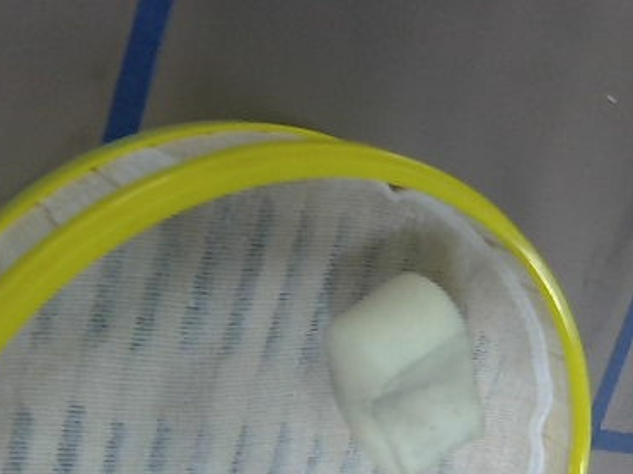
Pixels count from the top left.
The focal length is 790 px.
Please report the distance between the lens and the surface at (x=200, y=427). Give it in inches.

I'd say 9.5 inches.

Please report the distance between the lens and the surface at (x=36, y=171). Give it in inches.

I'd say 8.9 inches.

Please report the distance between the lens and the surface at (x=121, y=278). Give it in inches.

I'd say 8.7 inches.

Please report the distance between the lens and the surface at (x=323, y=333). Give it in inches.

I'd say 10.0 inches.

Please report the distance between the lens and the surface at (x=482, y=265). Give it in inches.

I'd say 10.2 inches.

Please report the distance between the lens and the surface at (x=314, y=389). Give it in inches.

I'd say 10.2 inches.

